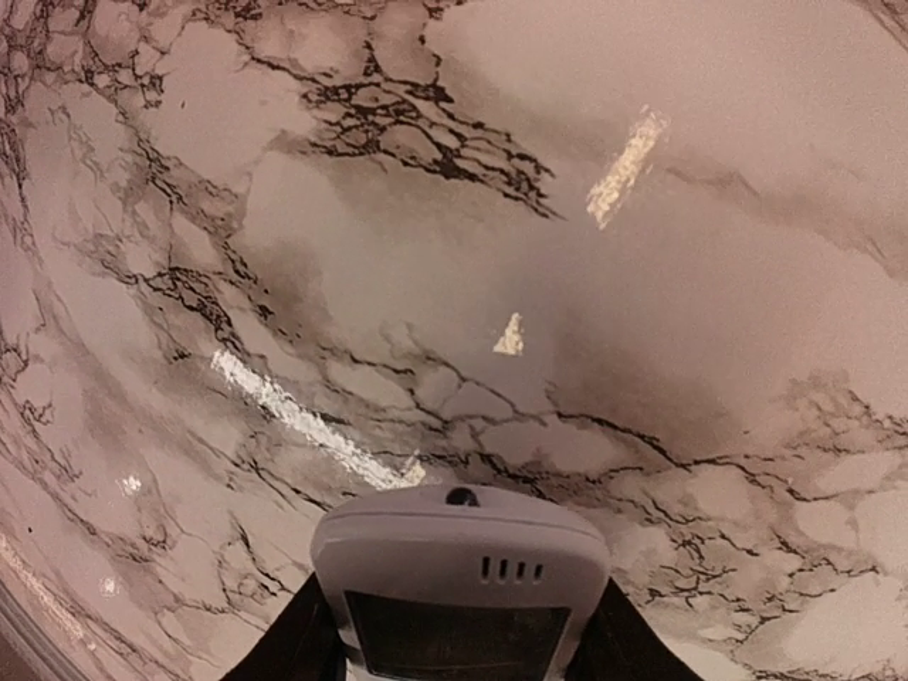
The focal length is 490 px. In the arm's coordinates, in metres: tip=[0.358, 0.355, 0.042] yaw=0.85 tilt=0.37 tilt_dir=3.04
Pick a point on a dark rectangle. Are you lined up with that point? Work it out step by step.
Dark rectangle: pixel (414, 641)
Where the gripper would land: (453, 582)
Offset right in the image: about -0.003 m
Offset up in the image: about 0.002 m
Image right, in the arm's axes = (cos(yaw), sin(yaw)) = (cos(0.85), sin(0.85)) = (0.660, 0.751)
Image up, in the arm's axes = (-sin(yaw), cos(yaw)) = (-0.751, 0.660)
Move = offset right * image right + offset up * image up = -0.003 * (0.660, 0.751) + 0.002 * (-0.751, 0.660) = (-0.003, -0.001) m
Target = tip + move = (0.358, 0.355) + (-0.003, -0.001) = (0.355, 0.354) m
Distance to move = sqrt((-0.003)^2 + (-0.001)^2) = 0.003 m
Lined up (within 0.02 m)? 0.003 < 0.02, so yes
